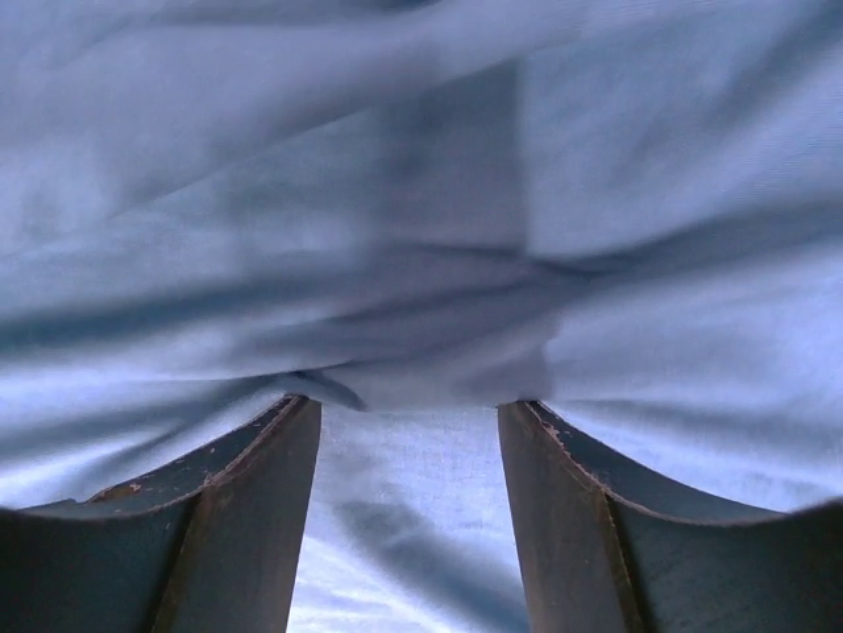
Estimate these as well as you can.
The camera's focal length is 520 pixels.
forward reach from the gripper tips to the cloth seen at (443, 210) (centimeters): 1.6
